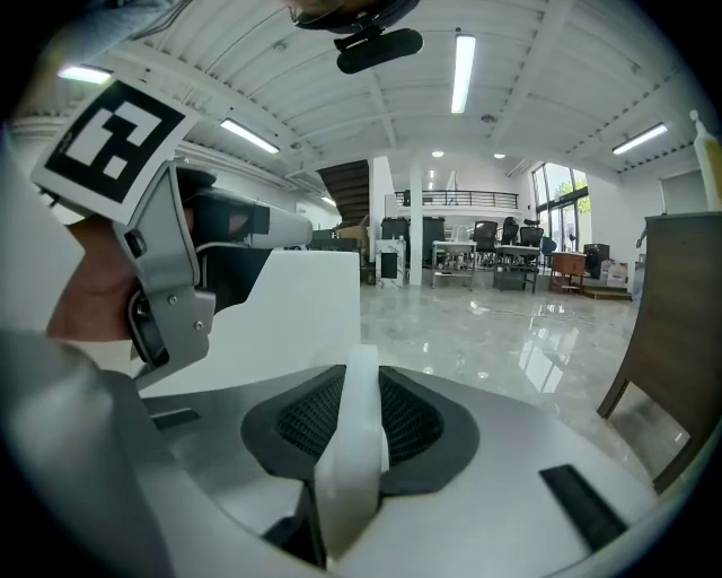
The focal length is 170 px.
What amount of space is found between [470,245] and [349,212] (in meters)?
3.682

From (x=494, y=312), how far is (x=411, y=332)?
1118mm

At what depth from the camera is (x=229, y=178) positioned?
2.993 metres

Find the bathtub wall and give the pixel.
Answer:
(304, 304)

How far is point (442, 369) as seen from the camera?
81.6 centimetres

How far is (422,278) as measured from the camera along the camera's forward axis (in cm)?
322.3

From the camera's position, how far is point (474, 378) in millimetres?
710

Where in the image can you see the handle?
(352,452)

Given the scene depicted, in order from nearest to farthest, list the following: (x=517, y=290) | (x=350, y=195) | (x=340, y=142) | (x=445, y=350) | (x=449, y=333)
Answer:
1. (x=445, y=350)
2. (x=449, y=333)
3. (x=517, y=290)
4. (x=340, y=142)
5. (x=350, y=195)

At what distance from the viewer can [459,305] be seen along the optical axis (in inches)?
73.71

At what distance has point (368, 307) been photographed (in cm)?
188.1

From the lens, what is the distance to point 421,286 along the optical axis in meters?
3.029

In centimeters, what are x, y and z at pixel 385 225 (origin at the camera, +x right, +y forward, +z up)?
(49.5, 344.6, 125.8)

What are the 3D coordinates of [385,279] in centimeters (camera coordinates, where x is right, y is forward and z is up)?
(40.6, 290.7, 10.5)

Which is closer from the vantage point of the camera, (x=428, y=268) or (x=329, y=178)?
(x=428, y=268)

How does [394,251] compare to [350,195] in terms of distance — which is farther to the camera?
[350,195]

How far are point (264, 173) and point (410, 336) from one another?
4711 mm

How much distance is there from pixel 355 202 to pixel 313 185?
140.0 centimetres

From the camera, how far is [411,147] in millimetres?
2760
